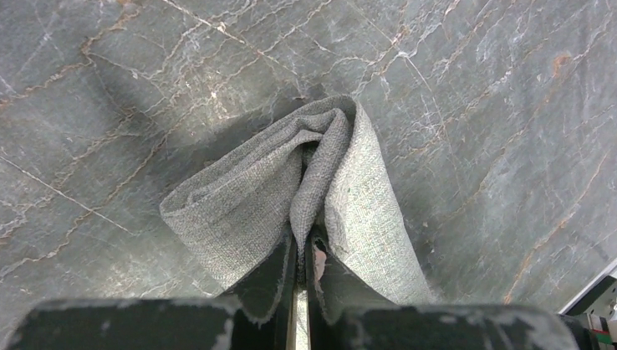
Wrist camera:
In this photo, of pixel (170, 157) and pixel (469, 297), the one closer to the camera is pixel (170, 157).
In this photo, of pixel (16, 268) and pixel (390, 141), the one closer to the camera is pixel (16, 268).
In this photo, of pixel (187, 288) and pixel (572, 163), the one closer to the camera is pixel (187, 288).
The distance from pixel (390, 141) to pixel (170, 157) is 11.2 centimetres.
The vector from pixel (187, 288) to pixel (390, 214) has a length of 10.2 centimetres.
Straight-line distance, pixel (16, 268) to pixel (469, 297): 28.6 centimetres.
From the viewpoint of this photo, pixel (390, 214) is 17.7 centimetres away.
